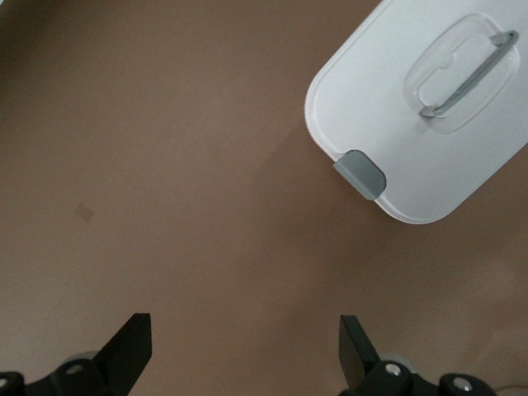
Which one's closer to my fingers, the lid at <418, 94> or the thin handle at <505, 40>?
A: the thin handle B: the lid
B: the lid
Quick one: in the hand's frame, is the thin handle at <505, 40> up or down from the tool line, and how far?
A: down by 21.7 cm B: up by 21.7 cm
B: up by 21.7 cm
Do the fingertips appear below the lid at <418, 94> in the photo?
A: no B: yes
B: yes
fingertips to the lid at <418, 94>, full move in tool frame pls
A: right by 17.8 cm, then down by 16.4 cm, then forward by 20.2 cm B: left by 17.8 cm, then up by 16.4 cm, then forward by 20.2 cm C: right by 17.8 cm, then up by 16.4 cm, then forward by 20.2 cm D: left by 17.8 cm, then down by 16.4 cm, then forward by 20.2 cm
C: right by 17.8 cm, then up by 16.4 cm, then forward by 20.2 cm
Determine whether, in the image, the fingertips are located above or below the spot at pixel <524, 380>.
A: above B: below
A: above
